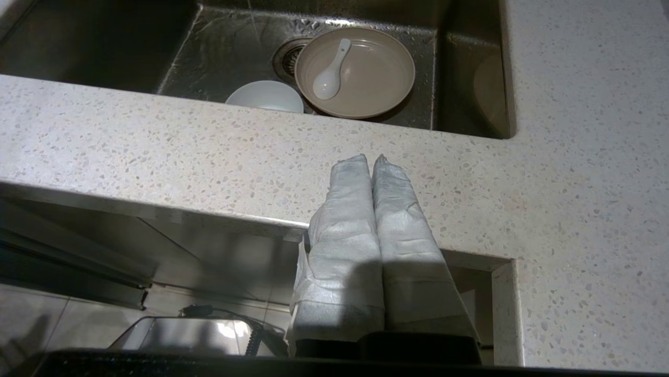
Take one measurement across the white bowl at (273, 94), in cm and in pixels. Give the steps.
Real span ≈ 10.8 cm
Edges: (235, 90), (301, 98)
Span in the image = √((301 - 235)² + (98 - 90)²) = 66 px
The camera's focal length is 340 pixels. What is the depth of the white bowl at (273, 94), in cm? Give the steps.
Depth = focal length × real span / span in the image = 340 × 10.8 / 66 = 55.6 cm
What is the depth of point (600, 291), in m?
0.235
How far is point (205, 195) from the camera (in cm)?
26.6
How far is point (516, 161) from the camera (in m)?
0.280
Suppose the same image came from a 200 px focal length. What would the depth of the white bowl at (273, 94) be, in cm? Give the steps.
Depth = focal length × real span / span in the image = 200 × 10.8 / 66 = 32.7 cm
